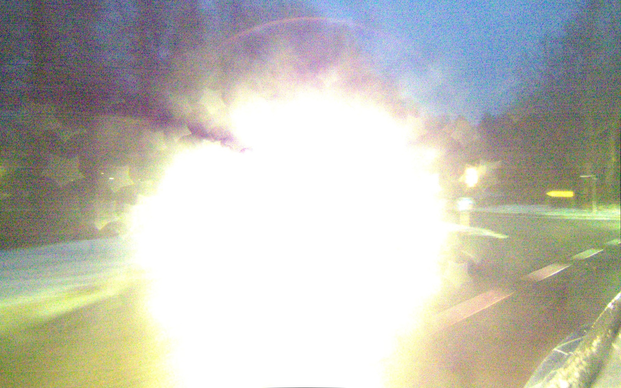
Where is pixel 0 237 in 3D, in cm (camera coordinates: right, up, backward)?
(-962, -143, -1010)

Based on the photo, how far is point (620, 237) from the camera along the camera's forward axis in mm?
10220

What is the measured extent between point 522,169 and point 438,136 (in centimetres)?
2493

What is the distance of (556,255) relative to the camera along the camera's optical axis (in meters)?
7.44

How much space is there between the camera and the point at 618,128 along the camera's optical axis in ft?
84.7

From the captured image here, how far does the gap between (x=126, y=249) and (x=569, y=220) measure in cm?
2067

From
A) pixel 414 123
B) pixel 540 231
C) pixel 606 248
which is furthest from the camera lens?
pixel 414 123

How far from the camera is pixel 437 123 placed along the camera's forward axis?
6752cm

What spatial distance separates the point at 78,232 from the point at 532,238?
15.7 metres

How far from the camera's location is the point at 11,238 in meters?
10.3

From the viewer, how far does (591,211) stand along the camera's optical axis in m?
20.1

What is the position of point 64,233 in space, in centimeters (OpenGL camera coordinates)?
(-856, -146, -1134)

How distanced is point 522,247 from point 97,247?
10621 millimetres

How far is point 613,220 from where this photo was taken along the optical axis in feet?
55.1

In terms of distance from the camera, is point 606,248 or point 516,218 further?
point 516,218

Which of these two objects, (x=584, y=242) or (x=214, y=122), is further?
(x=214, y=122)

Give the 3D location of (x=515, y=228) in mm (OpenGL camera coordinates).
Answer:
(8542, -1506, -13109)

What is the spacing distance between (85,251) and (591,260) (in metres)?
10.8

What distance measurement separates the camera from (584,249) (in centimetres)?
823

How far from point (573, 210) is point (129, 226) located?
26.4 m

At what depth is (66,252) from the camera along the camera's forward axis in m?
6.76

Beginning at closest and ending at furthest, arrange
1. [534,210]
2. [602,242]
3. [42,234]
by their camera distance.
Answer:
[602,242], [42,234], [534,210]

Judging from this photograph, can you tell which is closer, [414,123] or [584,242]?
[584,242]
